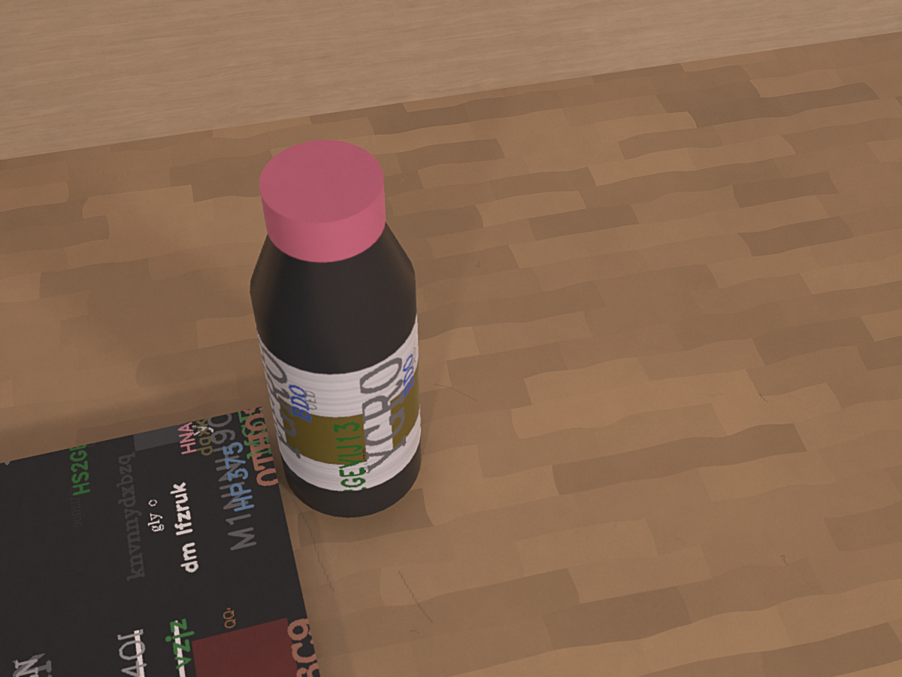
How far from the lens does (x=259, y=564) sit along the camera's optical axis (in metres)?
0.34

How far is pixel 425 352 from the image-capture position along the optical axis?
0.40 meters

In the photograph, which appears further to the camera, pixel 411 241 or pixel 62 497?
pixel 411 241

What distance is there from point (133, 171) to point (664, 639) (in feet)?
0.89

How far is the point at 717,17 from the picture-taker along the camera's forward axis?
6.107 feet

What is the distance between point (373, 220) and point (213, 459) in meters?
0.12

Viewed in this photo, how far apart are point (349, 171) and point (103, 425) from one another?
5.81 inches

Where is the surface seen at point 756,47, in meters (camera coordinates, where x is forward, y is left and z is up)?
(1.810, -0.475, 0.453)

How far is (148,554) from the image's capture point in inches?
13.26

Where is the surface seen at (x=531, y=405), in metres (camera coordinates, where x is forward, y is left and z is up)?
(0.385, -0.026, -0.022)

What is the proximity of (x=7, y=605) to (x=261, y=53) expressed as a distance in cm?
156.8

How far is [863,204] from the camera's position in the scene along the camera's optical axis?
44.8cm

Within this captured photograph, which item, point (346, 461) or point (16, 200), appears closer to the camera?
point (346, 461)

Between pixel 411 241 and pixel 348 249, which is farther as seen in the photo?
pixel 411 241

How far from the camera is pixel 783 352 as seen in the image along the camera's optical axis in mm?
400

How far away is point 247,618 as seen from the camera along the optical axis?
0.32 metres

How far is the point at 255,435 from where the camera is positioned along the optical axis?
1.194ft
